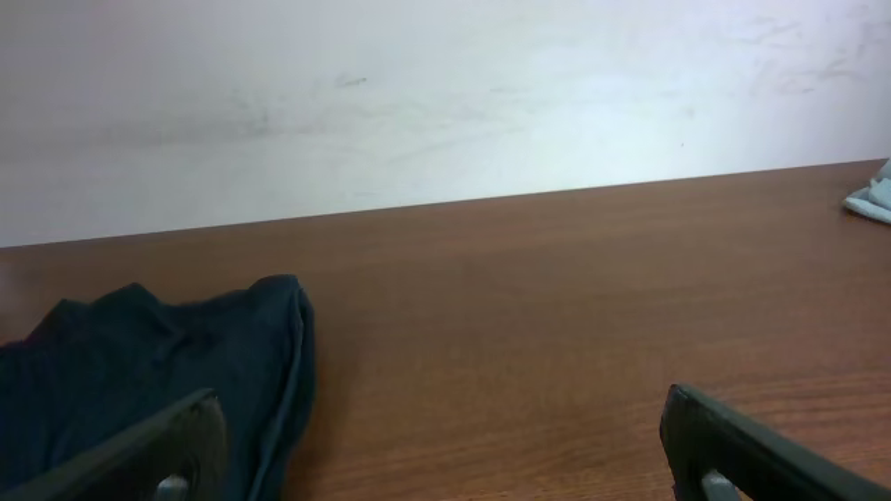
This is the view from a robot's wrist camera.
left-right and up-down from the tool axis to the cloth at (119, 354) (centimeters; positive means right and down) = [-23.9, 13.9]
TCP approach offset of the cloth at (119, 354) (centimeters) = 18.8
